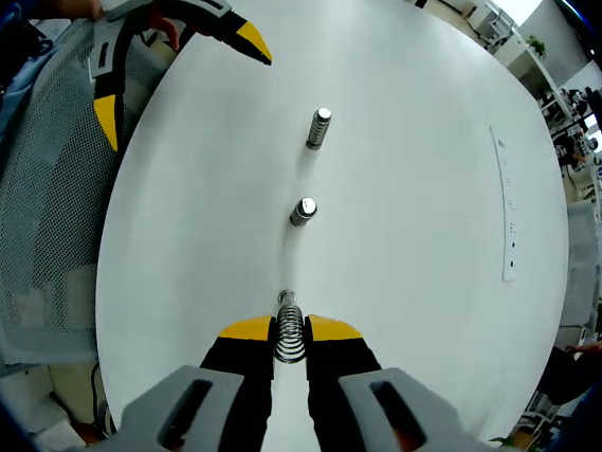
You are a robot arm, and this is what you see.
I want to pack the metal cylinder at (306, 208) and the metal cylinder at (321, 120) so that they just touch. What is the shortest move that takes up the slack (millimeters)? 67 mm.
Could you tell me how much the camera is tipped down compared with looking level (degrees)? 80°.
